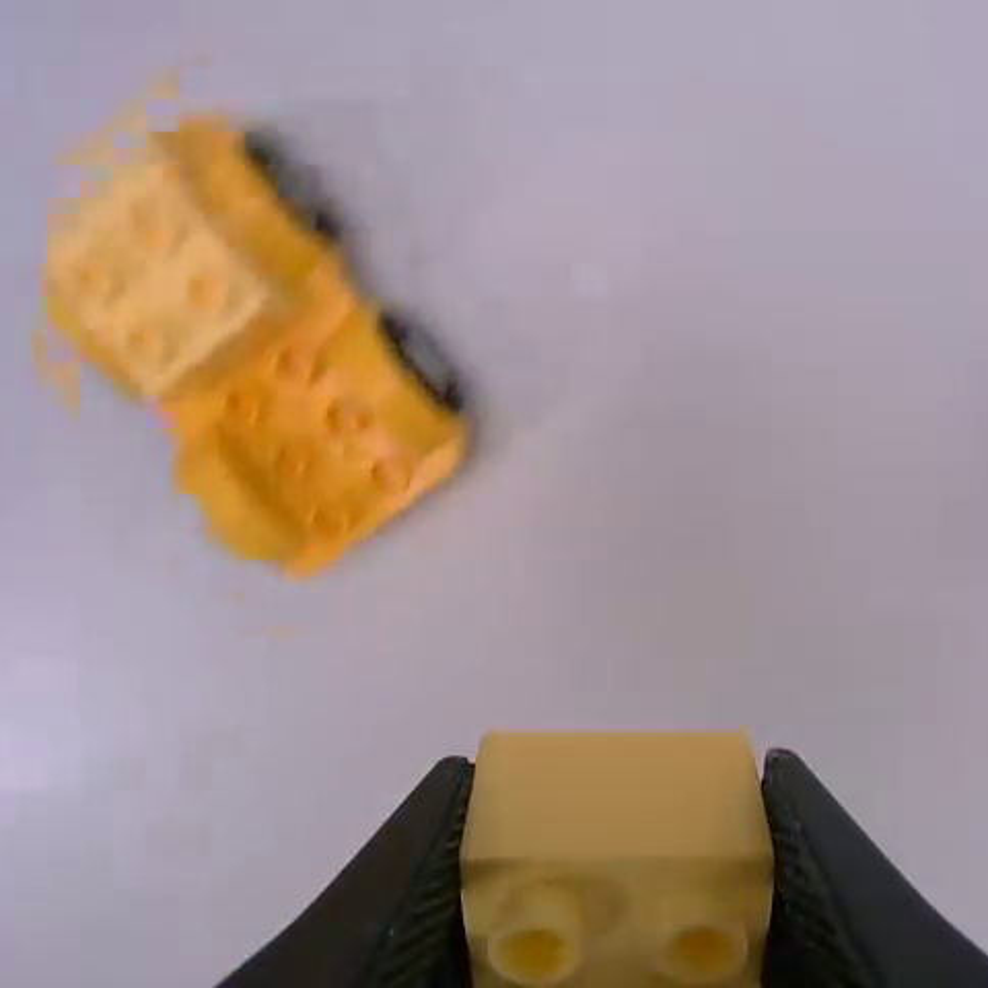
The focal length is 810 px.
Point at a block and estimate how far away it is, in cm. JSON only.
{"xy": [614, 849], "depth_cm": 7.9}
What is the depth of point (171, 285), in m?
0.16
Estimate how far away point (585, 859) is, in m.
0.08
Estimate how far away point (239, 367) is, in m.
0.18
